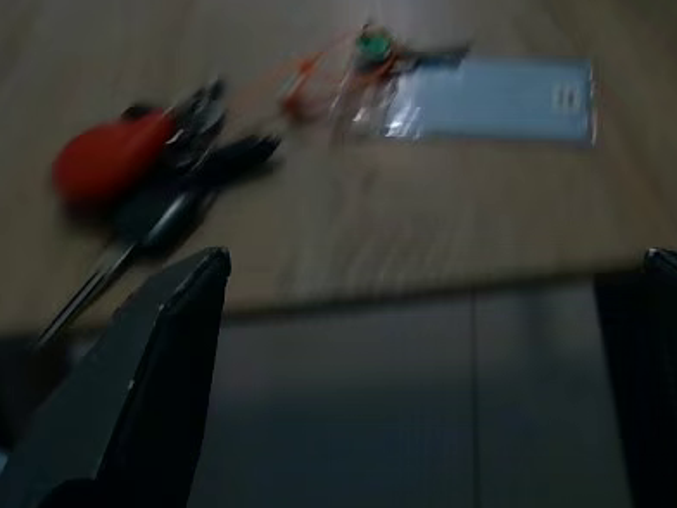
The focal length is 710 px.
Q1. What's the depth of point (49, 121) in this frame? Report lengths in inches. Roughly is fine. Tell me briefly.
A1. Point (49, 121) is at a depth of 14 inches.

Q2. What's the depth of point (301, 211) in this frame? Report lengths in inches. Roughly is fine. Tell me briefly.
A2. Point (301, 211) is at a depth of 11 inches.

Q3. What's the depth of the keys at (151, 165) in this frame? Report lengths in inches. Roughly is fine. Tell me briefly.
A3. The keys at (151, 165) is at a depth of 12 inches.

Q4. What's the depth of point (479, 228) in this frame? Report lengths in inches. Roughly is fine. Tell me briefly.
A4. Point (479, 228) is at a depth of 11 inches.

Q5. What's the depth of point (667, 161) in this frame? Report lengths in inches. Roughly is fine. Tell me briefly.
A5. Point (667, 161) is at a depth of 11 inches.

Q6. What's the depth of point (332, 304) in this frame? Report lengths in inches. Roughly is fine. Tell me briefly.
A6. Point (332, 304) is at a depth of 10 inches.

